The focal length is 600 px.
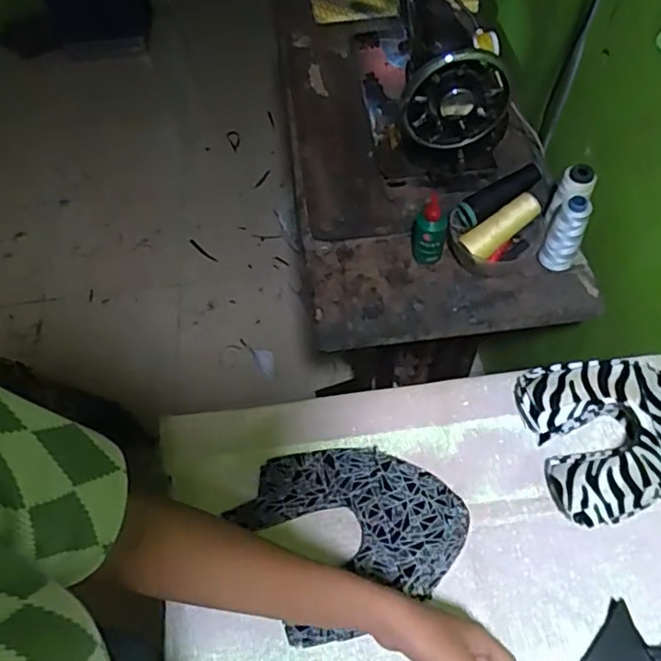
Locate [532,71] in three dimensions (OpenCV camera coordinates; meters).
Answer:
(0.374, -0.480, 1.112)

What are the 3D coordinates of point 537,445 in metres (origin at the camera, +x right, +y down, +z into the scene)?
(0.238, 0.132, 0.688)

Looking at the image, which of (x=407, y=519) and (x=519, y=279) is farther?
(x=519, y=279)

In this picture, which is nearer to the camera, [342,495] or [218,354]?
[342,495]

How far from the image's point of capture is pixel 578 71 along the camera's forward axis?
2.846 ft

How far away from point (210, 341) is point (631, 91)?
1.254 metres

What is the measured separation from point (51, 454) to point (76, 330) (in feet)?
5.571

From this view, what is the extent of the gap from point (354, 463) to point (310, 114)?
66.7 centimetres

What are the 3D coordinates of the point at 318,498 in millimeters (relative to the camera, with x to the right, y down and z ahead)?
(-14, 184, 656)

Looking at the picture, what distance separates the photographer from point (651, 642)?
573 mm

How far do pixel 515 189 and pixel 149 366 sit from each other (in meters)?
1.299

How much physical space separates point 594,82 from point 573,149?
11.6cm

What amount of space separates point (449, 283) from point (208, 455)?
0.394m

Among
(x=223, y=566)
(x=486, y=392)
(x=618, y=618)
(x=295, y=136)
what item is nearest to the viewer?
(x=223, y=566)

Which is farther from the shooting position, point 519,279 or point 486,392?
point 519,279

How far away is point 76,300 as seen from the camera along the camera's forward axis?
74.72 inches

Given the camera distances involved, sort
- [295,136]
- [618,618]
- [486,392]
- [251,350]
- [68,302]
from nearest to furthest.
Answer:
[618,618] → [486,392] → [295,136] → [251,350] → [68,302]

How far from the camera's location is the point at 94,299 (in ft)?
6.131

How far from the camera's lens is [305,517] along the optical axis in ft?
2.158

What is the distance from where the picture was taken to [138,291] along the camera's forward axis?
189.1 centimetres

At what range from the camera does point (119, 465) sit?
0.382 meters

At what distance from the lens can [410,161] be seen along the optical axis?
0.908m

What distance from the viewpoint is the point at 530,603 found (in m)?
0.606
